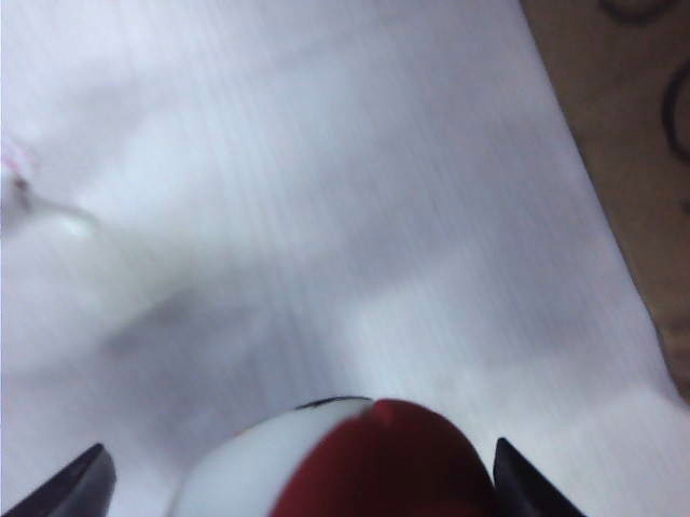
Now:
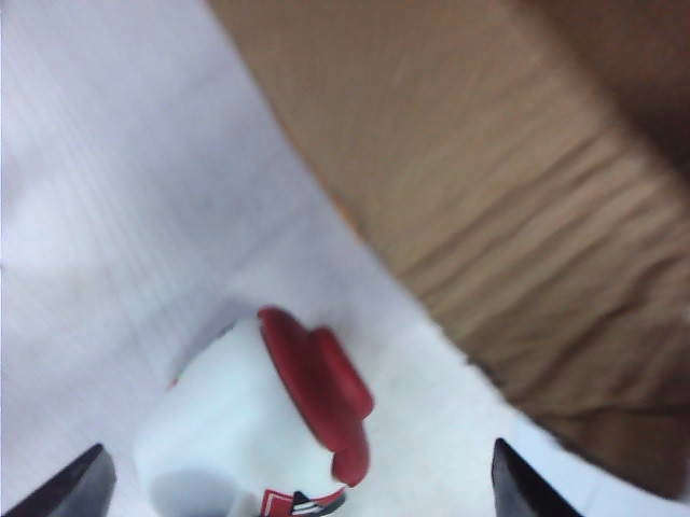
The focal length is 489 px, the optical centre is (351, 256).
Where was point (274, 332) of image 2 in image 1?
moved
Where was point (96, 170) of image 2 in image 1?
[235, 110]
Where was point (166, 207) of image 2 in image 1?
[315, 177]
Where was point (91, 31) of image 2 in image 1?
out of view
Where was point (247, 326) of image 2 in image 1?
moved
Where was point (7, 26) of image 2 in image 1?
out of view
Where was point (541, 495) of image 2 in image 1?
on the gripper
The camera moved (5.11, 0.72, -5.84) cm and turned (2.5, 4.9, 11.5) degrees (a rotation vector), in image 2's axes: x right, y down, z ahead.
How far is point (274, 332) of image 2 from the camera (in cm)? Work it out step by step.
Same point in image 1: it moved, so can't triangulate
Depth ≈ 15.8 cm
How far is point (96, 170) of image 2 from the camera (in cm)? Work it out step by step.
Same point in image 1: (235, 110)
Lens distortion: small
With the camera's turn undone = (235, 110) rotated by (-2.5, -4.9, -11.5) degrees = (166, 160)
Parallax in x = 166 - 96 = 70 px
Pixels from centre = 166 - 351 = -185 px
Depth = (focal length × move right - pixels from centre × move ahead) / parallax = (489 × 5.11 - (-185) × (-5.84)) / 70 = (2498.79 - 1080.4) / 70 = 1418.39 / 70 = 20.3 cm
